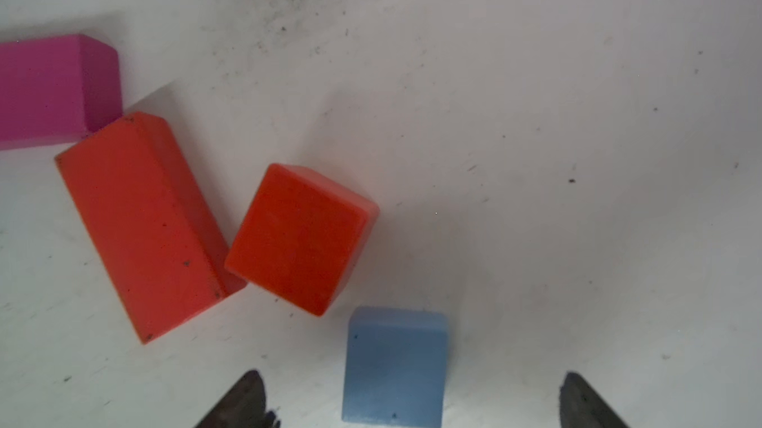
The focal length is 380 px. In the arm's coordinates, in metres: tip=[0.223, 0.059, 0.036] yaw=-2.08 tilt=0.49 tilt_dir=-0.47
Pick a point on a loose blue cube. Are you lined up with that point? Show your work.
Loose blue cube: at (397, 365)
Going straight down, the gripper lands at: (419, 361)
Gap right in the image ≈ -0.007 m
Gap up in the image ≈ -0.002 m
Image right, in the arm's axes = (cos(yaw), sin(yaw)) = (cos(-2.08), sin(-2.08)) = (-0.487, -0.873)
Image up, in the arm's axes = (-sin(yaw), cos(yaw)) = (0.873, -0.487)
Move = gap right × image right + gap up × image up = -0.007 × (-0.487, -0.873) + (-0.002) × (0.873, -0.487) = (0.002, 0.007) m
Goal = tip + move = (0.223, 0.059) + (0.002, 0.007) = (0.225, 0.066) m
Distance to move = √(0.002² + 0.007²) = 0.007 m
Lined up (within 0.02 m)? 0.007 < 0.02, so yes
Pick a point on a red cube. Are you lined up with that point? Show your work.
Red cube: at (300, 237)
Going straight down, the gripper lands at: (419, 361)
Gap right in the image ≈ -0.033 m
Gap up in the image ≈ 0.035 m
Image right, in the arm's axes = (cos(yaw), sin(yaw)) = (cos(-2.08), sin(-2.08)) = (-0.487, -0.873)
Image up, in the arm's axes = (-sin(yaw), cos(yaw)) = (0.873, -0.487)
Move = gap right × image right + gap up × image up = -0.033 × (-0.487, -0.873) + 0.035 × (0.873, -0.487) = (0.047, 0.012) m
Goal = tip + move = (0.223, 0.059) + (0.047, 0.012) = (0.270, 0.071) m
Distance to move = √(0.047² + 0.012²) = 0.049 m
Lined up (within 0.02 m)? 0.049 ≥ 0.02, so no
